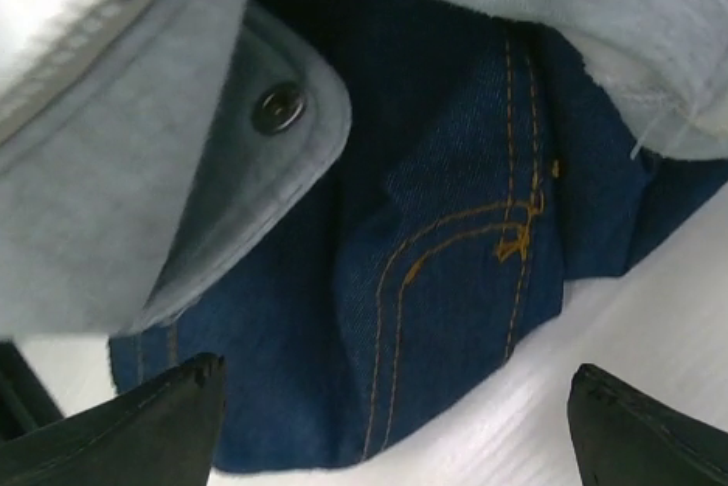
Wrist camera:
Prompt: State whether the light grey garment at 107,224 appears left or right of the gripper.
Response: left

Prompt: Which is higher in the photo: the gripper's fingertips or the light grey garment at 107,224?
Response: the light grey garment at 107,224

